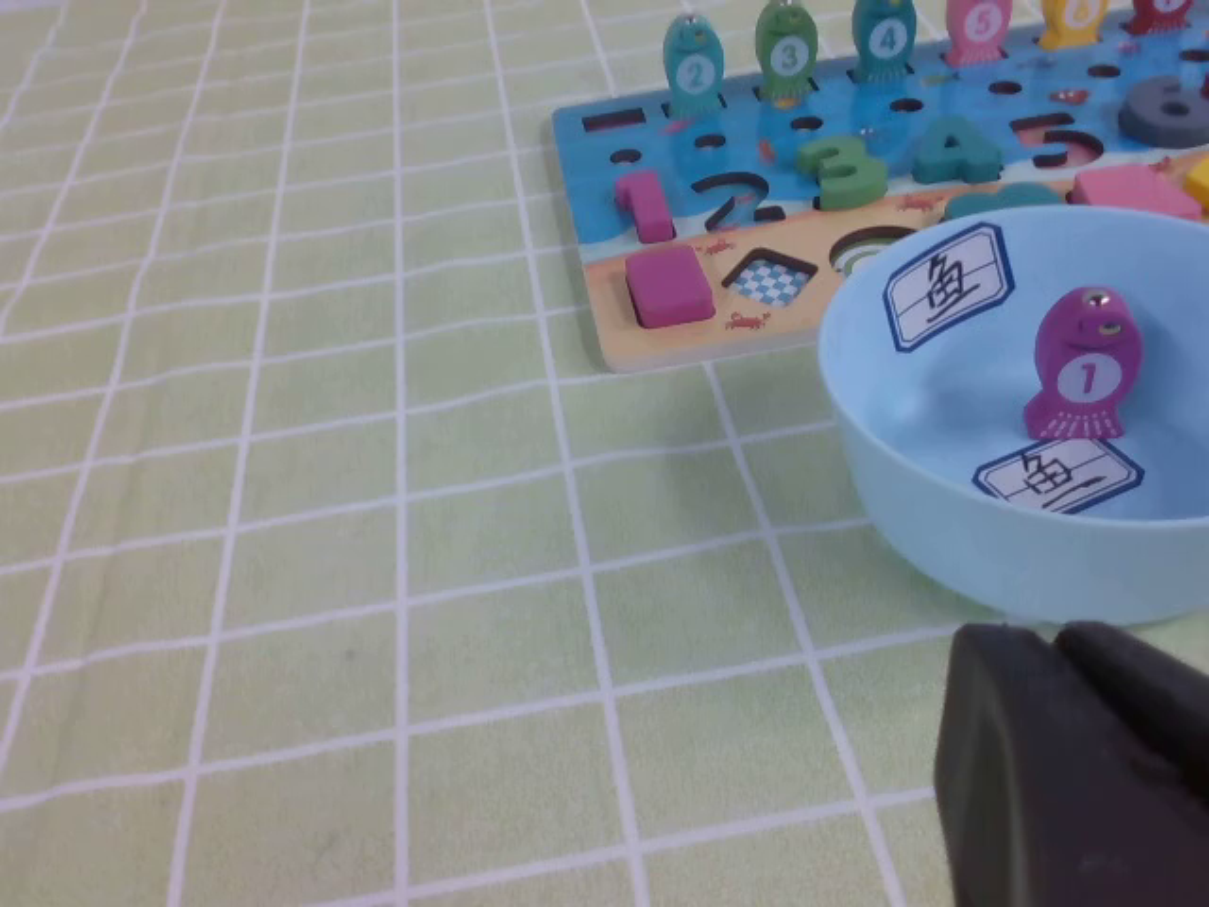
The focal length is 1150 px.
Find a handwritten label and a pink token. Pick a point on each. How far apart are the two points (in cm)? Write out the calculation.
Handwritten label: pixel (958, 278), depth ~ 31.2 cm
Pink token: pixel (1089, 339), depth ~ 28.4 cm
Offset in the image plane ~ 3.0 cm
Depth offset = 31.2 - 28.4 = 2.8 cm
Total distance = sqrt(offset in the image plane**2 + depth offset**2) = sqrt(3.0**2 + 2.8**2) = 4.1 cm
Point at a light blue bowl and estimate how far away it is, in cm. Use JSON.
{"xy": [930, 414], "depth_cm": 31.6}
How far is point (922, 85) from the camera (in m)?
0.456
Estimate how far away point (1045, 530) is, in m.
0.228
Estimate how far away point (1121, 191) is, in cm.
36.8
